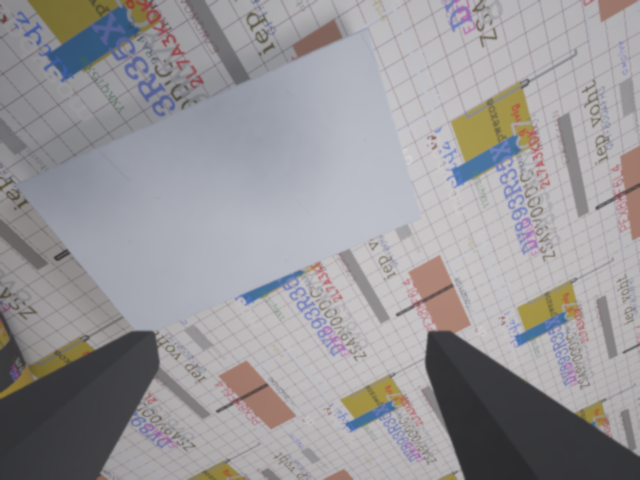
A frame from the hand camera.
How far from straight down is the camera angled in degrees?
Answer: 25
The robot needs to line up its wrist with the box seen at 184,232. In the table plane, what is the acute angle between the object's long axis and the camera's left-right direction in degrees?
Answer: 22
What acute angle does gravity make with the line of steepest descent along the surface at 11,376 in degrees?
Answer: 8
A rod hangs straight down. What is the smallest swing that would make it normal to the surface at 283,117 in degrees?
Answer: 0
